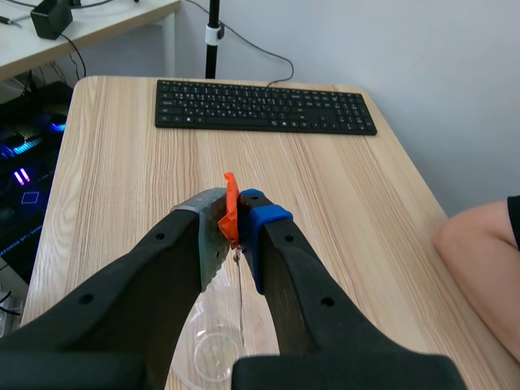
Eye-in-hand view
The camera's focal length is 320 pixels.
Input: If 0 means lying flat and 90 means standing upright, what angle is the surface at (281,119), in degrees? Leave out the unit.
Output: 5
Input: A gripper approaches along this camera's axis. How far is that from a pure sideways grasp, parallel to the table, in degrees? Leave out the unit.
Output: 51
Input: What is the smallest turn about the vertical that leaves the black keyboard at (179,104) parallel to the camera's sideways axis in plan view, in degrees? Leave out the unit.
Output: 8
